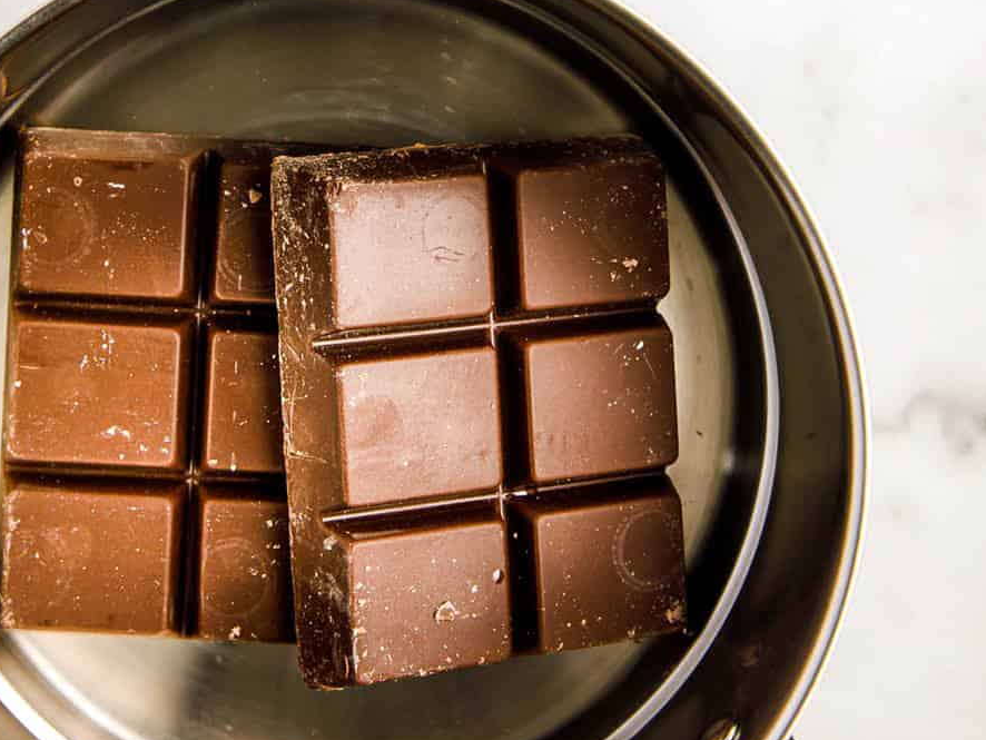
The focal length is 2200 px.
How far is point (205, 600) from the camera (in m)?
0.475
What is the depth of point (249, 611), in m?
0.477
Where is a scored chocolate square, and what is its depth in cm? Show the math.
Pixel: (477, 402)
Edge pixels: (473, 662), (477, 150)
Size in the image = sqrt((477 - 473)^2 + (662 - 150)^2) = 512 px
Real size ≈ 10.9 cm
Depth = focal length * real size / size in the image = 2200 * 10.9 / 512 = 46.8 cm
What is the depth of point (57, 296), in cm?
47.2
